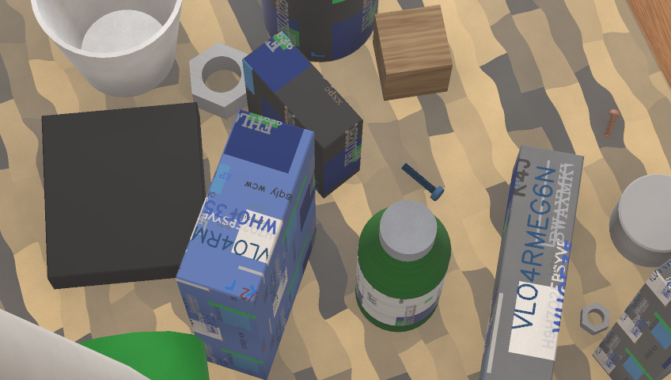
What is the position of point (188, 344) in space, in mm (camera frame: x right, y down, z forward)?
(-74, 78, 739)

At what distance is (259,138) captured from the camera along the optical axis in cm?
73.2

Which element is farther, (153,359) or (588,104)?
(588,104)

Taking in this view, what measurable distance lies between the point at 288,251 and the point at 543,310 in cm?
15.9

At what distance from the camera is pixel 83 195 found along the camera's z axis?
2.885 feet

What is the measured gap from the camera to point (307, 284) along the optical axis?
2.912 ft

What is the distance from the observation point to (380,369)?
0.870 meters

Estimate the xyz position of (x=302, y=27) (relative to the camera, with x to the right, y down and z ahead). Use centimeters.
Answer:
(-2.0, -9.8, 88.8)

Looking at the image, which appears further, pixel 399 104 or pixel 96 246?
pixel 399 104

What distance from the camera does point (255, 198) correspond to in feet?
2.366

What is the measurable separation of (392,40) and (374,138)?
64 mm

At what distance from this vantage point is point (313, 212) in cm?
84.1

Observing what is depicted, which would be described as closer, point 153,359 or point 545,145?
point 153,359

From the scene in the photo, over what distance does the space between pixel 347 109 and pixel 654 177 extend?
192 millimetres

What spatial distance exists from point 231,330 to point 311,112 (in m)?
0.139

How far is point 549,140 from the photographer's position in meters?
0.920

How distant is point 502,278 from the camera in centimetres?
84.4
